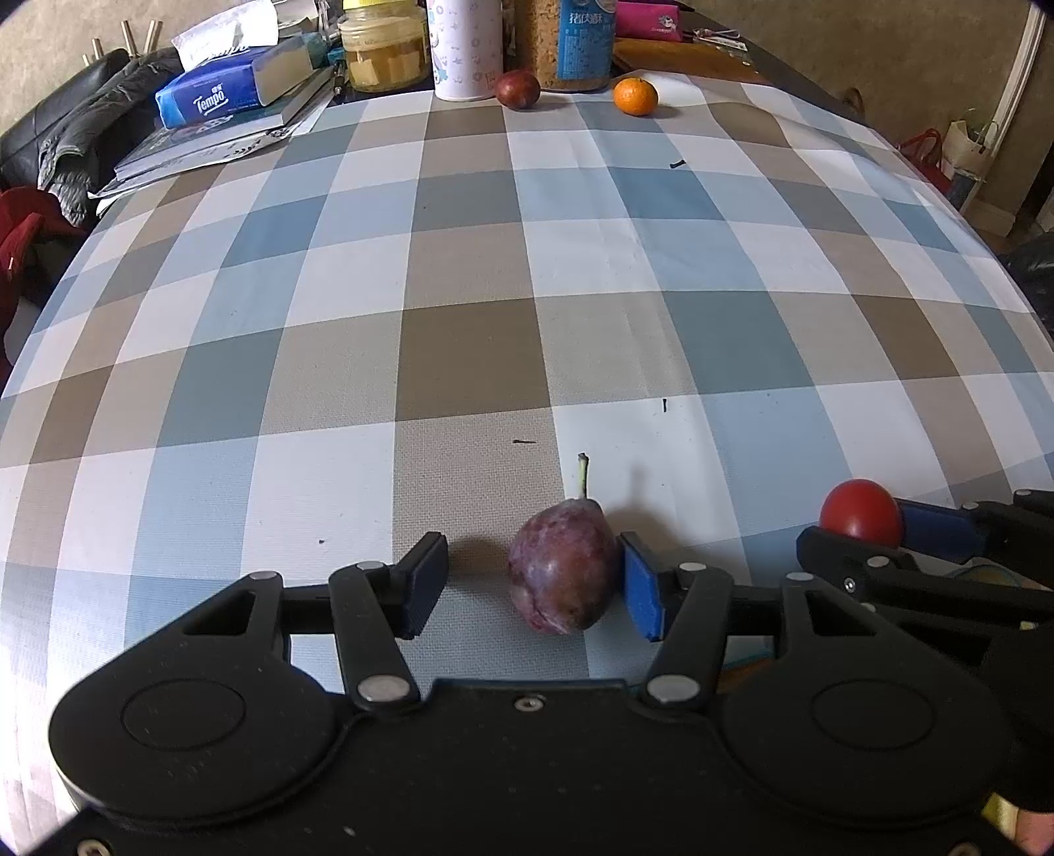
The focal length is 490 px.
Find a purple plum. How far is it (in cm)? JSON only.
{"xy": [564, 565], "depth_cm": 12.9}
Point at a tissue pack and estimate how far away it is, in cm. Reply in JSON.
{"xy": [230, 86], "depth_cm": 33.5}
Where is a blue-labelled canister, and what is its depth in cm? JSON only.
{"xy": [571, 41], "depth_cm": 33.1}
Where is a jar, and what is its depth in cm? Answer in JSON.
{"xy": [384, 47], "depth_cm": 34.9}
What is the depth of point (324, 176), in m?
0.305
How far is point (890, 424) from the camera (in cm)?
19.8
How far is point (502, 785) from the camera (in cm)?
4.4
